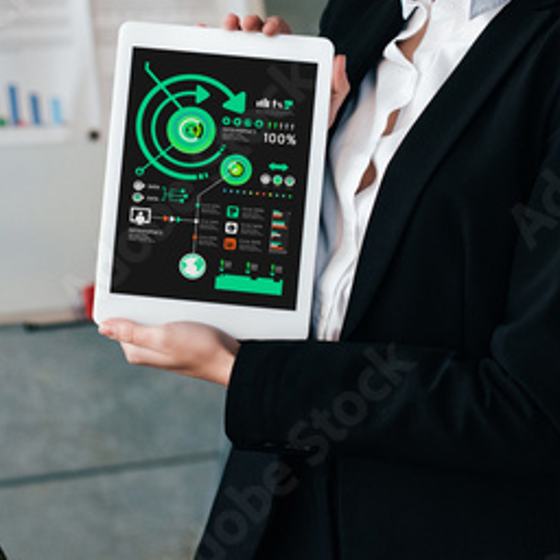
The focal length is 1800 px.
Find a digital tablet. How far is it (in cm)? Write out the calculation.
Location: (215, 180)
Edge pixels: (204, 322), (226, 31)
Apparent size = sqrt((226 - 204)**2 + (322 - 31)**2) = 292 px
Actual size ~ 21.5 cm
Depth = focal length * actual size / apparent size = 1800 * 21.5 / 292 = 132.5 cm
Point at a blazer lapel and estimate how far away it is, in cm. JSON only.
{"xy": [464, 106], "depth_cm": 128.3}
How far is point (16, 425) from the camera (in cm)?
273.5
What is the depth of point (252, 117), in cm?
133.2
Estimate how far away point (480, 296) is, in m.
1.274
